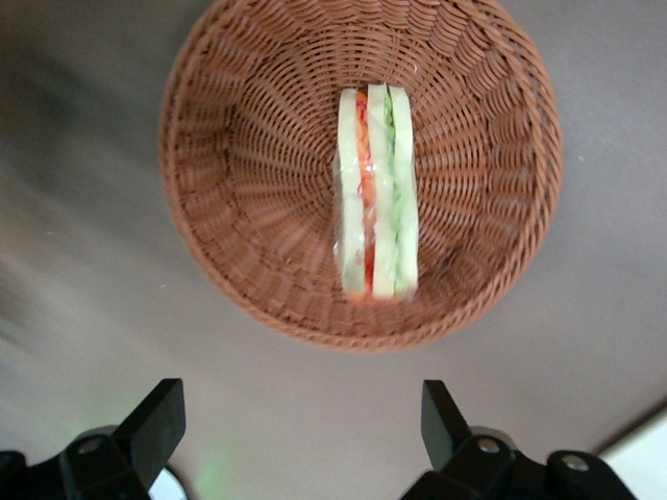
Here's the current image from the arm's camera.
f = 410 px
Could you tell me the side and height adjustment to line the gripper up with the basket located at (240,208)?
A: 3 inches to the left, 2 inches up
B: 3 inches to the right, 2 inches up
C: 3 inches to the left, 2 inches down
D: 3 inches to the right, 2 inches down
A: 3 inches to the left, 2 inches up

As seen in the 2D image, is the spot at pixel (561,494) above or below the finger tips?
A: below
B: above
A: below

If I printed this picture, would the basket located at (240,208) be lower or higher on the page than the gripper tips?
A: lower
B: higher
B: higher

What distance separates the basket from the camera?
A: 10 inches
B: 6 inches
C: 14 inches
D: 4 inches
C: 14 inches

